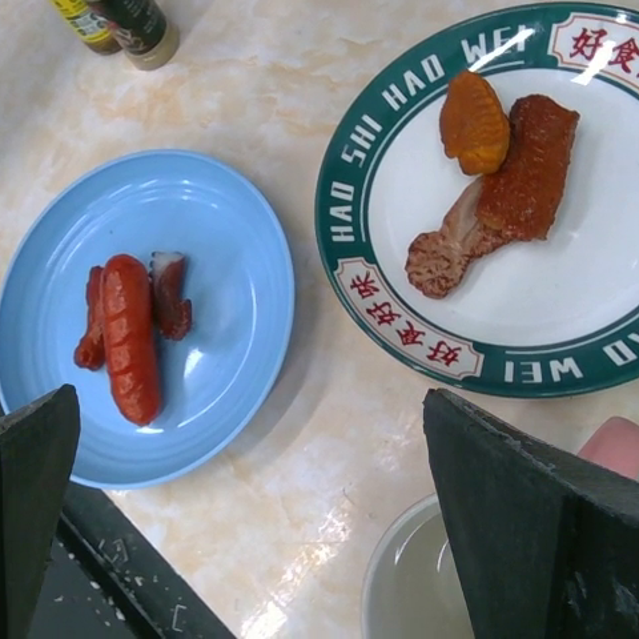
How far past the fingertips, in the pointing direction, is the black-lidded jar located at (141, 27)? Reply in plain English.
Projected onto the approach axis, the distance from the fingertips to the black-lidded jar located at (141, 27) comes to 30.5cm.
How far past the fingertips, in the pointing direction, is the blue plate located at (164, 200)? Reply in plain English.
Projected onto the approach axis, the distance from the fingertips to the blue plate located at (164, 200) comes to 21.0cm.
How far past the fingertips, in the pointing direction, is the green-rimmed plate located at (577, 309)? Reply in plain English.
Projected onto the approach axis, the distance from the fingertips to the green-rimmed plate located at (577, 309) comes to 9.4cm.
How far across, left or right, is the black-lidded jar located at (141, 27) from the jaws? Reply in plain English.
Compared with the fingertips, the black-lidded jar located at (141, 27) sits off to the side by 7.5cm to the left.
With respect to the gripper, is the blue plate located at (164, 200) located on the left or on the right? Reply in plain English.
To line up with the blue plate located at (164, 200), the gripper must shift left.
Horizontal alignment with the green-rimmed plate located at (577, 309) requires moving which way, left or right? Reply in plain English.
Compared with the jaws, the green-rimmed plate located at (577, 309) is off to the right.
